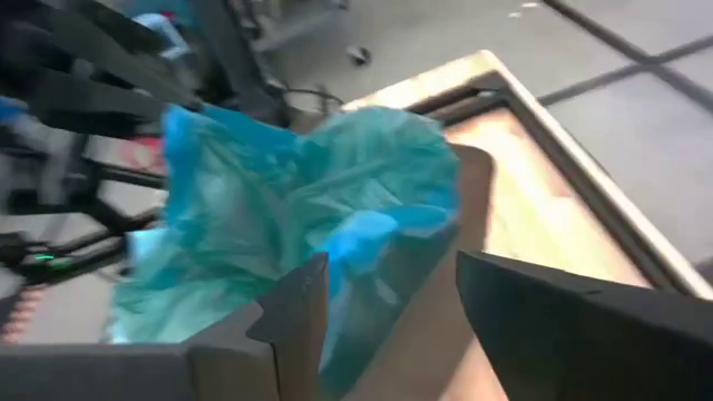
Depth-wise, along the approach, the teal bag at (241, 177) lies in front of the fingers by 4.3 inches.
In the photo, the teal bag is found to the left of the gripper.
